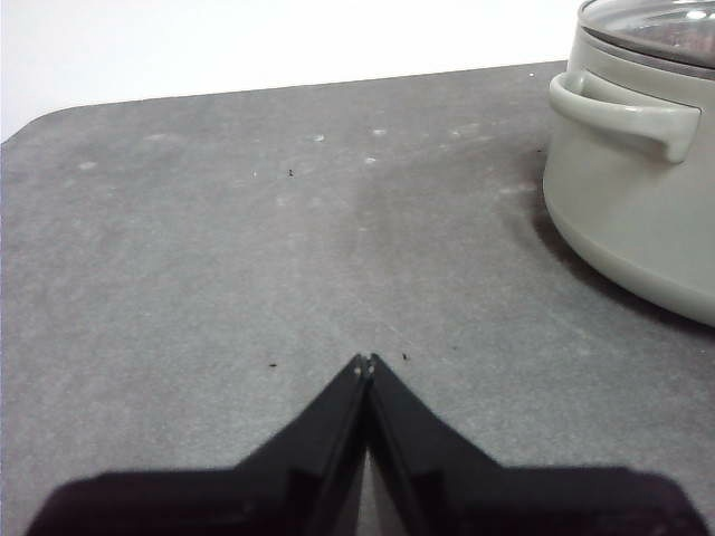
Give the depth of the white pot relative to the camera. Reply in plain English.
The image puts the white pot at a depth of 25.2 centimetres.
